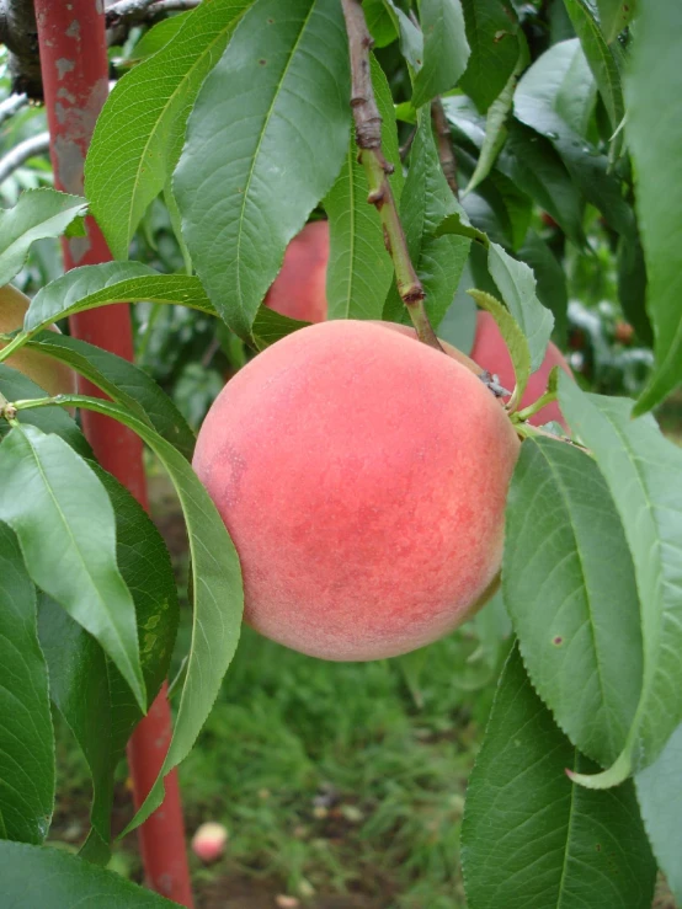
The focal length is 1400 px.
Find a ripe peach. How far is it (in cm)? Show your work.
Location: (358, 490)
Opposite edges: (324, 322), (395, 654)
Size in the image = √((395 − 324)² + (654 − 322)²) = 340 px
Real size ≈ 8.5 cm
Distance = focal length × real size / size in the image = 1400 × 8.5 / 340 = 35.0 cm
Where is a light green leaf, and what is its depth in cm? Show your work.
Location: (574, 595)
Opposite edges: (542, 438), (603, 763)
Size in the image = √((603 − 542)² + (763 − 438)²) = 331 px
Real size ≈ 8.0 cm
Distance = focal length × real size / size in the image = 1400 × 8.0 / 331 = 33.8 cm
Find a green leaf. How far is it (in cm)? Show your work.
Location: (207, 594)
Opposite edges: (155, 808), (159, 436)
Size in the image = √((159 − 155)² + (808 − 436)²) = 372 px
Real size ≈ 9.3 cm
Distance = focal length × real size / size in the image = 1400 × 9.3 / 372 = 35.0 cm
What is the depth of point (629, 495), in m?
0.313
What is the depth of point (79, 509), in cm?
31.7
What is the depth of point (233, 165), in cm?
36.4
